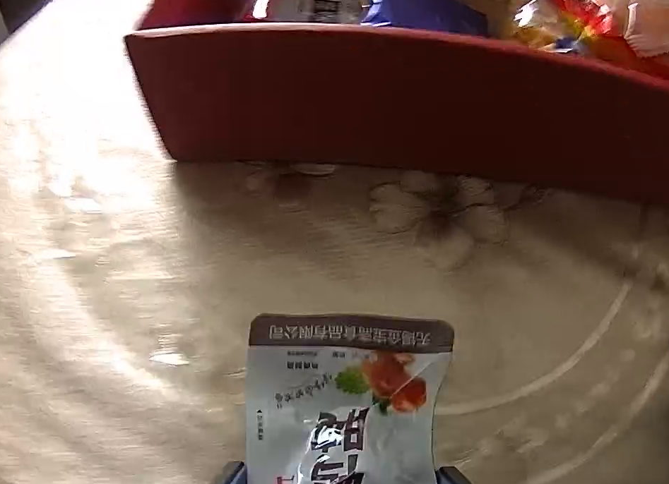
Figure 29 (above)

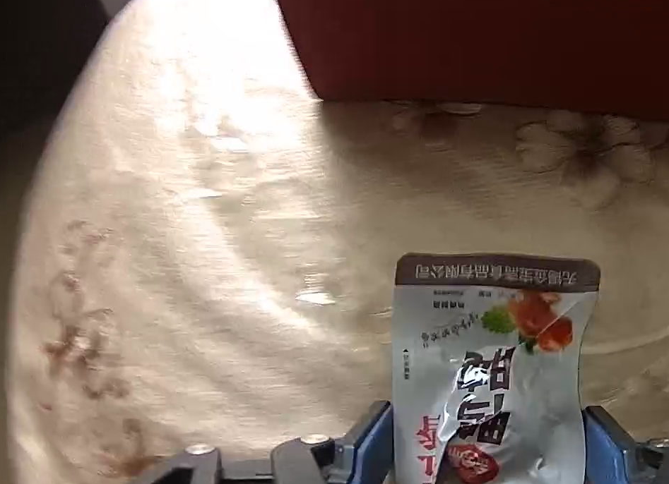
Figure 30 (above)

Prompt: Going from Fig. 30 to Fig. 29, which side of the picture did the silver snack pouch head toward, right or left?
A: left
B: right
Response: A: left

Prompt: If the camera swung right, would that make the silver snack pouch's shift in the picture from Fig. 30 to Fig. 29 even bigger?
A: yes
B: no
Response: A: yes

